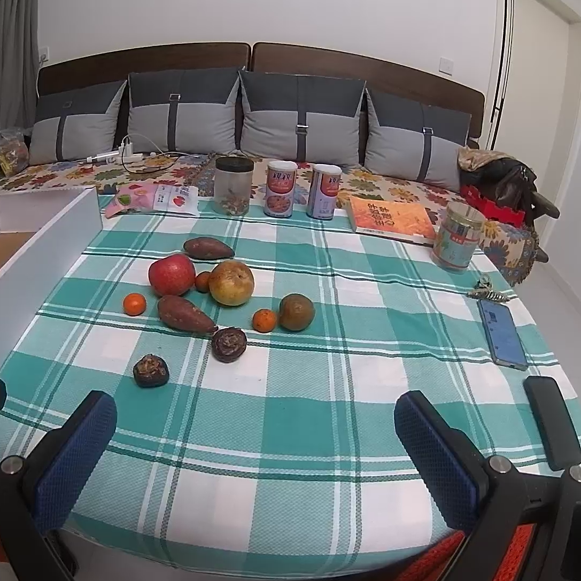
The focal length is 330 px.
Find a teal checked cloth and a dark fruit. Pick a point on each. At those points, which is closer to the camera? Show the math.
Teal checked cloth: pixel (270, 462), depth ≈ 29.1 cm
Dark fruit: pixel (229, 341), depth ≈ 39.0 cm
Compare the depths: 29.1 < 39.0
Closer: teal checked cloth
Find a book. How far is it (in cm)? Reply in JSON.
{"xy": [383, 218], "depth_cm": 69.9}
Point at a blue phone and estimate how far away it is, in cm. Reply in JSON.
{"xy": [505, 344], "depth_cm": 41.9}
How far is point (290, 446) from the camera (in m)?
0.306
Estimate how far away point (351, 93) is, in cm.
126.2
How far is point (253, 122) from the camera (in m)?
1.337
